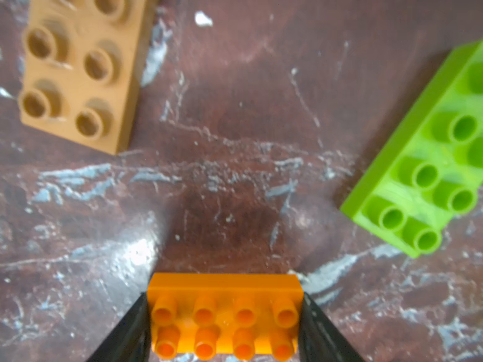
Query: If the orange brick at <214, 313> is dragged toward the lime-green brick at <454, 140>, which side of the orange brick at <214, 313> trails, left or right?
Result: Left.
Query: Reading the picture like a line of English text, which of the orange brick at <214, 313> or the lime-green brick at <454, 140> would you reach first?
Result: The orange brick.
